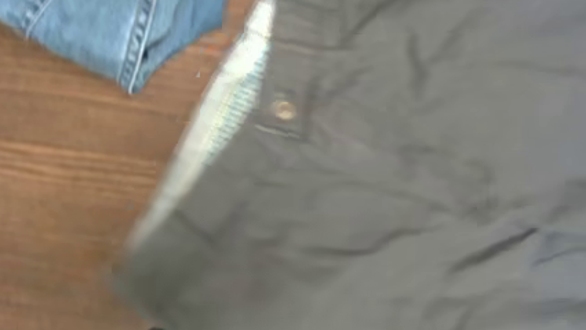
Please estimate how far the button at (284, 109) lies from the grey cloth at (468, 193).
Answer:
Around 6.7in.
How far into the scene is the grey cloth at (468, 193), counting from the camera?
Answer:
Around 14.9in.
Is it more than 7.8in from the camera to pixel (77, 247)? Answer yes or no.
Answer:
Yes.
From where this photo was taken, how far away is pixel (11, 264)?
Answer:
Around 13.6in.
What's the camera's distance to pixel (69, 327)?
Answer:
Around 13.7in.
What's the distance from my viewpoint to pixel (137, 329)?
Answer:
Around 13.9in.
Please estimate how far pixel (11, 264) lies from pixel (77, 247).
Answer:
Around 2.1in.
